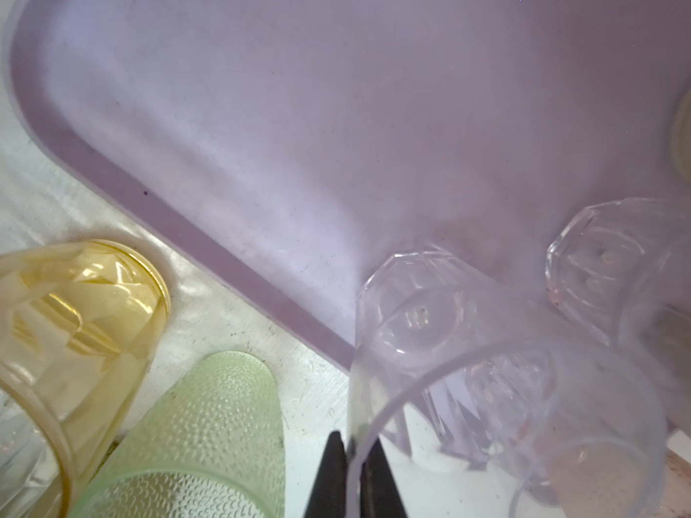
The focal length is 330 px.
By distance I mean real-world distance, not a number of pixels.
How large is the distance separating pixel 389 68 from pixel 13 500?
20.2cm

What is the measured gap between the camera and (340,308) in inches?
7.00

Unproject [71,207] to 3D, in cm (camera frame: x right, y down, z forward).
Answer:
(-12.7, -2.2, 15.6)

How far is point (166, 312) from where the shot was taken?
0.172 m

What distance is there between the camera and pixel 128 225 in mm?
160

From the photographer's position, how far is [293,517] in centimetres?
22.8

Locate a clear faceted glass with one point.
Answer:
(482, 375)

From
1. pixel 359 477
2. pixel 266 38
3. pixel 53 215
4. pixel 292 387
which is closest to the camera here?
pixel 359 477

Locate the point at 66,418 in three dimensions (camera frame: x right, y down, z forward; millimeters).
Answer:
(-78, 42, 94)

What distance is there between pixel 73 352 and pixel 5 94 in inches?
4.44

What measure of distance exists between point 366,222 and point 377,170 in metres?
0.024

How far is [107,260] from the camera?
0.495 feet

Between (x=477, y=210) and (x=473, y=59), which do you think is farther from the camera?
(x=477, y=210)

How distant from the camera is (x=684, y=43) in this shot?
145 mm

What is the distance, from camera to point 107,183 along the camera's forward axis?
14.5 cm

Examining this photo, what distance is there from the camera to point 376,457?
3.13 inches

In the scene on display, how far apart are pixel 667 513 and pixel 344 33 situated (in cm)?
23.6

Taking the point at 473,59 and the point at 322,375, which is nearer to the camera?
the point at 473,59
